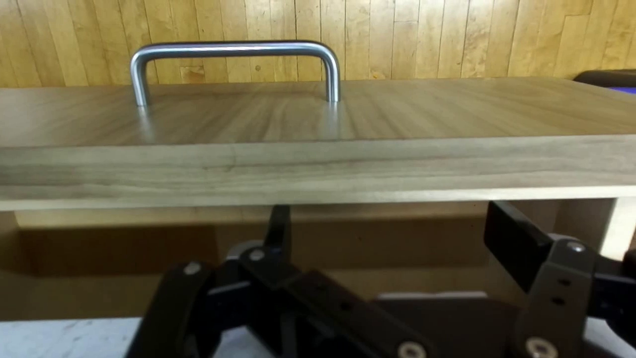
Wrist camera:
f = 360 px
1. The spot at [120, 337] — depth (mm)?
134
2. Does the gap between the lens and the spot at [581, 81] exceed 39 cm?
Yep.
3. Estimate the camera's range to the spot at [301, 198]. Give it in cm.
13.3
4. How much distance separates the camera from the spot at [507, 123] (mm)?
146
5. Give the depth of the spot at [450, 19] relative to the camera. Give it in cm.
84.4
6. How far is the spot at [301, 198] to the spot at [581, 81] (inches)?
39.2
